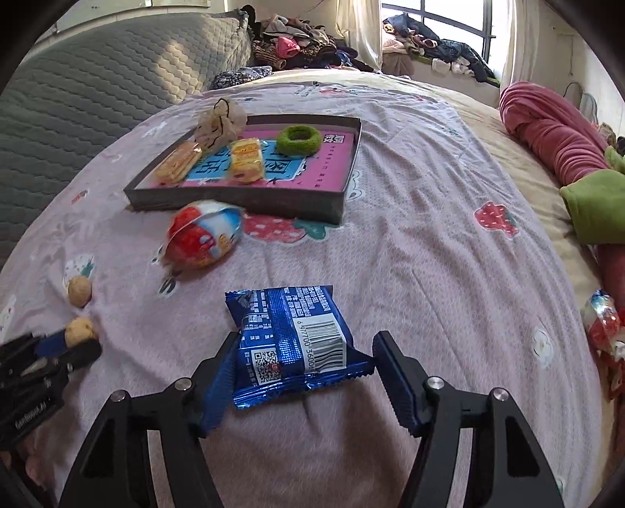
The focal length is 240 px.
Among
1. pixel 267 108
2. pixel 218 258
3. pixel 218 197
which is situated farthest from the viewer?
pixel 267 108

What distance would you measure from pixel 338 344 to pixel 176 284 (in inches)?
5.64

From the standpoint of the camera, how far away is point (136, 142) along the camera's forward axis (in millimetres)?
435

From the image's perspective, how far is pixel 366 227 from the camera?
210 mm

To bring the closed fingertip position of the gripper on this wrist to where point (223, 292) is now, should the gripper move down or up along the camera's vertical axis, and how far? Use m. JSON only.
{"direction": "up", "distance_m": 0.022}

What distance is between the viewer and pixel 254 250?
7.74 inches

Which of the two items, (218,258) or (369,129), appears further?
(369,129)

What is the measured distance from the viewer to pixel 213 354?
13.7 cm

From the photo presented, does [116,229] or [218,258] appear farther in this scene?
[116,229]

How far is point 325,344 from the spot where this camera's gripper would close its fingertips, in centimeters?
2.7

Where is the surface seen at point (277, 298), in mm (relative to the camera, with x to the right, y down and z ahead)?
(-17, 13, 125)

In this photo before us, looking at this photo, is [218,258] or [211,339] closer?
[211,339]

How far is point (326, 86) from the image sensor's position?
599mm

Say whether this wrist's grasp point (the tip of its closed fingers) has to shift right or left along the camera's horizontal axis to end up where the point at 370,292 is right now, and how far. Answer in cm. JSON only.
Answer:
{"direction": "right", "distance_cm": 4.1}

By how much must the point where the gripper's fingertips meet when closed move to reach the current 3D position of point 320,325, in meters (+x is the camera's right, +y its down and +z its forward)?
(0.004, -0.012, -0.018)

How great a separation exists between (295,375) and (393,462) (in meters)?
0.076

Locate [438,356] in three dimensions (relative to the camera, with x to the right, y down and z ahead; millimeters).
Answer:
(80, 52, 129)

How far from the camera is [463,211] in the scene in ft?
0.713

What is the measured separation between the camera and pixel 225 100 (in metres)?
0.305

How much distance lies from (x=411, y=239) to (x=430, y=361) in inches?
4.25

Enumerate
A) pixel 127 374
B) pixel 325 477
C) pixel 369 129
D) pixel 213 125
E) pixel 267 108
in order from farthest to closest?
pixel 267 108
pixel 369 129
pixel 213 125
pixel 127 374
pixel 325 477

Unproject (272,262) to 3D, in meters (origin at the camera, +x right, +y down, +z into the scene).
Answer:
(-0.030, -0.008, 0.183)

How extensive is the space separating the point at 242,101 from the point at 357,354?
672 mm

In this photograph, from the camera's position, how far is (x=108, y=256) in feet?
0.673

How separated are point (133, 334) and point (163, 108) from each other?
1016 millimetres

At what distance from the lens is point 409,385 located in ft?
0.238

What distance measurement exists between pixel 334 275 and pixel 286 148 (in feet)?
0.677
